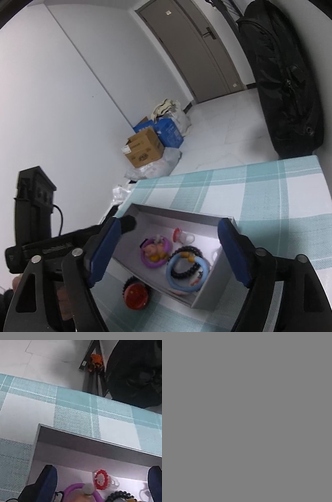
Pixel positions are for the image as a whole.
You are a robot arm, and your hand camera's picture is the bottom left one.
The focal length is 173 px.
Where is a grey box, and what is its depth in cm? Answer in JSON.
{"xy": [102, 444], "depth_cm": 16.2}
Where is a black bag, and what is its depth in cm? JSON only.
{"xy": [161, 348], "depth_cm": 39.0}
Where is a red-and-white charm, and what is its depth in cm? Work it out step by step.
Location: (100, 479)
Endpoints: (102, 469), (102, 490)
Size in pixels = 490 - 469 = 21 px
Actual size ≈ 2.4 cm
Depth = focal length · actual size / size in pixels = 173 · 2.4 / 21 = 19.8 cm
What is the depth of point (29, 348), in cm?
101.2
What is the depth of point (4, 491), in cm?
14.3
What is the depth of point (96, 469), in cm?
19.6
